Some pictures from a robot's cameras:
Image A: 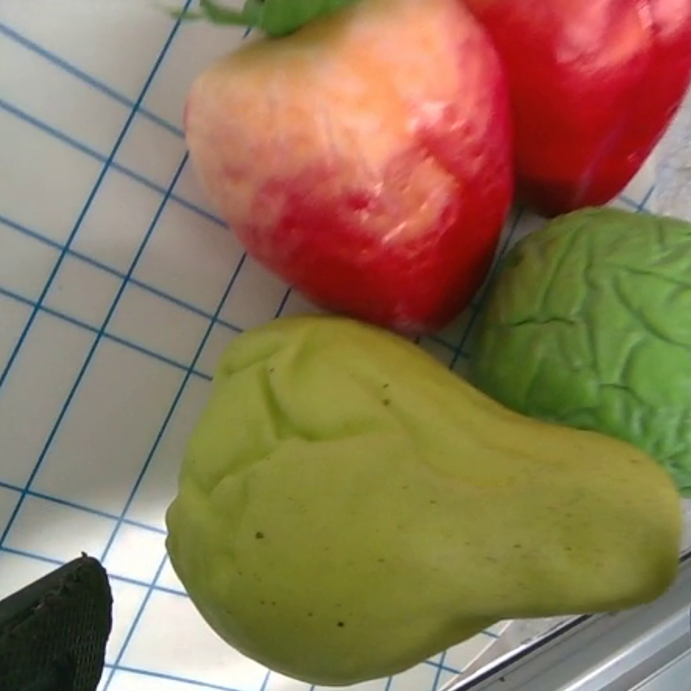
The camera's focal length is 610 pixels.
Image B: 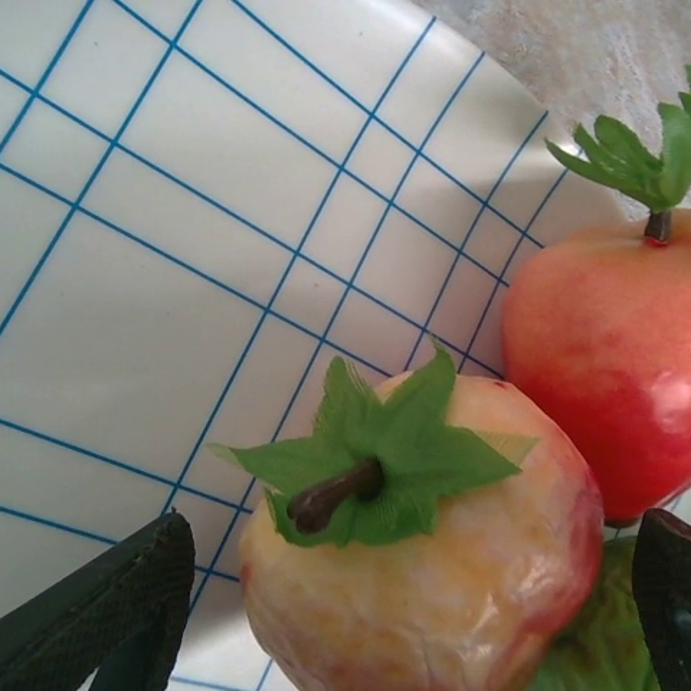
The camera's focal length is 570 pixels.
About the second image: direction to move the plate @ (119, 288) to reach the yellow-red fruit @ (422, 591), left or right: right
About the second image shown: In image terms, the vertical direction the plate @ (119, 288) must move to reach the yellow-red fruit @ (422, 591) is down.
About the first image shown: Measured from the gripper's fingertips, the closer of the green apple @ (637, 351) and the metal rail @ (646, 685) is the green apple.
